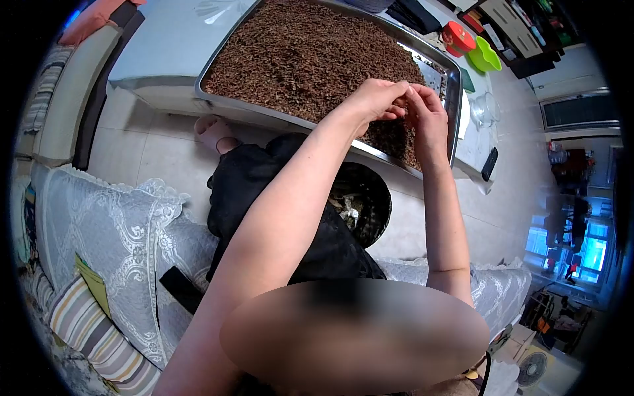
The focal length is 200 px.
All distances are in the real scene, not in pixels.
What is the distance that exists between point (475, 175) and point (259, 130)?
76.7cm

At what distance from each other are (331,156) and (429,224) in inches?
9.21

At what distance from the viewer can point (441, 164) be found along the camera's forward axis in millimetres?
278

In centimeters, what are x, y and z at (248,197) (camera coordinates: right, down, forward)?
(-8.9, -0.7, 24.5)

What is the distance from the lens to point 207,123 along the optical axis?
59.8cm

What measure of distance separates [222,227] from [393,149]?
13.70 inches

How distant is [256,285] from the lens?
0.203 m

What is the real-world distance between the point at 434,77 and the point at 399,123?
23.2 cm

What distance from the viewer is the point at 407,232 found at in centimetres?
93.0

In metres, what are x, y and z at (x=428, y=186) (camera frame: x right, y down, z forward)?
(0.190, -0.029, 0.317)

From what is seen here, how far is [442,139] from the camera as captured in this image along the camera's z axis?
27.1 cm

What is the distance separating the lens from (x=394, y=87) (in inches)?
9.98

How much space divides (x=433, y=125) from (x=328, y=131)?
0.179m

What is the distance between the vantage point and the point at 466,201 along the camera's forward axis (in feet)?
3.345

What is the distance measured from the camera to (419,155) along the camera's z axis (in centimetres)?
31.2

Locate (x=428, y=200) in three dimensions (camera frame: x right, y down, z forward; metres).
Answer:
(0.196, -0.005, 0.326)

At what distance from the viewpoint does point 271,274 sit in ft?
0.695
